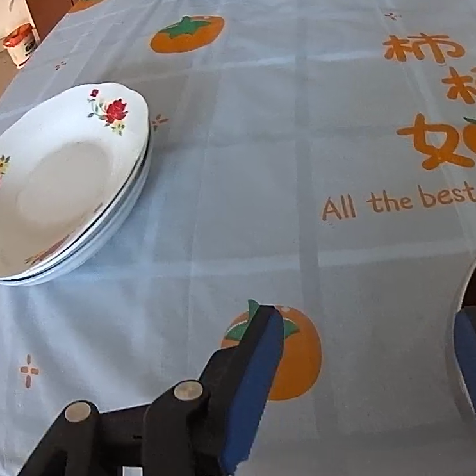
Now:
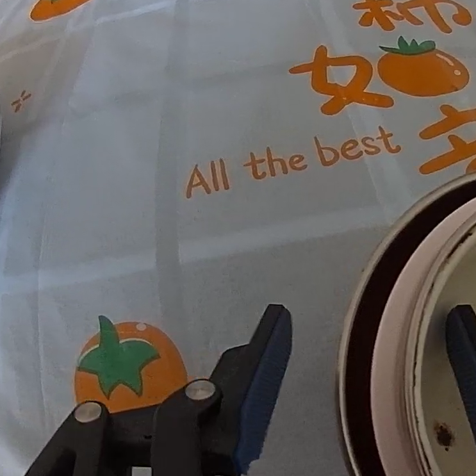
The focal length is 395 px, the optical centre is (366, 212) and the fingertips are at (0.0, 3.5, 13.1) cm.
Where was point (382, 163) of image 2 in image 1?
[466, 208]
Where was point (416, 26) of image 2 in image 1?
out of view
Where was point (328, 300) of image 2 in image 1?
[425, 301]
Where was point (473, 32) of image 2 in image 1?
out of view
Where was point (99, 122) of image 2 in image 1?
[240, 153]
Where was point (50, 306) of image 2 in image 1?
[201, 289]
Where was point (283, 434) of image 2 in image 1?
[390, 391]
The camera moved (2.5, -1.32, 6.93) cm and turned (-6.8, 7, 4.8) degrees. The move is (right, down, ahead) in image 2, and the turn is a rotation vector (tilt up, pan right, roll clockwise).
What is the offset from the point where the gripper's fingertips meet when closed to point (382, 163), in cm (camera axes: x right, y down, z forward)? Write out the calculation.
In image 1: (466, 208)
Lens distortion: too large to triangulate
Estimated depth ≈ 18.6 cm
Right of the camera = (x - centre x) × depth / focal length = (382 - 366) × 18.6 / 395 = 0.8 cm
Down from the camera = (y - centre y) × depth / focal length = (163 - 212) × 18.6 / 395 = -2.3 cm
From the fingertips = (right, down, depth) - fingertips = (0.8, -2.3, 18.6) - (0.0, 3.5, 13.1) = (0.8, -5.8, 5.5) cm
Would the fingertips close on that exact spot? no
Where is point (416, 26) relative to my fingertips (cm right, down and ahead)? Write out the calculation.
In image 1: out of view, so can't triangulate
Estimated depth ≈ 24.8 cm
Right of the camera ≈ 3.4 cm
Down from the camera ≈ -12.8 cm
From the fingertips = (right, down, depth) - fingertips = (3.4, -12.8, 24.8) - (0.0, 3.5, 13.1) = (3.4, -16.3, 11.7) cm
Would the fingertips close on that exact spot? no
